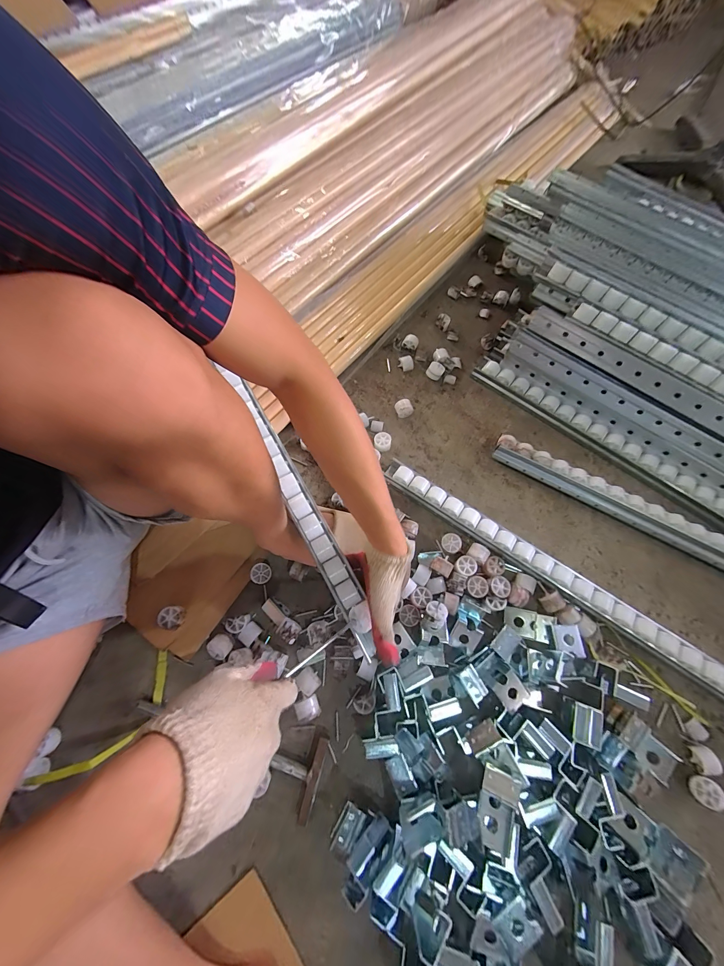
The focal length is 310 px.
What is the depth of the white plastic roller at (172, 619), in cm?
50.7
